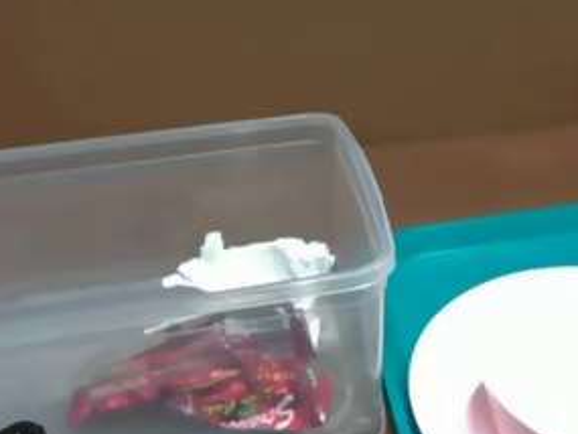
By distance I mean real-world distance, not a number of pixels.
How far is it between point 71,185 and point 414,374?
233mm

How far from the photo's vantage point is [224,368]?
264 mm

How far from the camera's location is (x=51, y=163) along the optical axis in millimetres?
405

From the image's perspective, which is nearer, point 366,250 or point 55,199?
point 366,250

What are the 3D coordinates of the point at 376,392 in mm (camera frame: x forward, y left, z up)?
(283, -38, -76)

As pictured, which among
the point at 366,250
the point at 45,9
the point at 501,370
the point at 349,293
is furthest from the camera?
the point at 45,9

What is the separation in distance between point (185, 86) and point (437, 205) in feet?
0.82

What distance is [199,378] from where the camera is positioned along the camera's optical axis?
0.27 m

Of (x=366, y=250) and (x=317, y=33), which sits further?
(x=317, y=33)

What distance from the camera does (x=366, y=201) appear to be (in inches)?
12.12

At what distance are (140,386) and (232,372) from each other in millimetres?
35

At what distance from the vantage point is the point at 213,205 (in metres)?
0.42

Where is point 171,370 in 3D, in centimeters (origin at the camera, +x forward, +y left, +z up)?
(26.1, 4.4, -5.9)

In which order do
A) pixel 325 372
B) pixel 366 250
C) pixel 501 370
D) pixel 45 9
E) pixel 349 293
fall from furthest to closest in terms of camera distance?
1. pixel 45 9
2. pixel 501 370
3. pixel 366 250
4. pixel 325 372
5. pixel 349 293

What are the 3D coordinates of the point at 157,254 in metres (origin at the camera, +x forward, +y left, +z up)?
(0.437, 0.083, -0.024)

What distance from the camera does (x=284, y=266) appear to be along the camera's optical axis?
1.194ft

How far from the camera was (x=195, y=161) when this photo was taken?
1.339ft

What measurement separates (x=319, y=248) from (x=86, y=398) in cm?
15.0

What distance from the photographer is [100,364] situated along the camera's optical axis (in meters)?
0.26

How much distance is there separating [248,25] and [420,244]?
0.841 ft

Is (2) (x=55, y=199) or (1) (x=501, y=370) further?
(2) (x=55, y=199)

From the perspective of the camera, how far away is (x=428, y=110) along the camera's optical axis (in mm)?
611

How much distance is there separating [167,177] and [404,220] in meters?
0.18
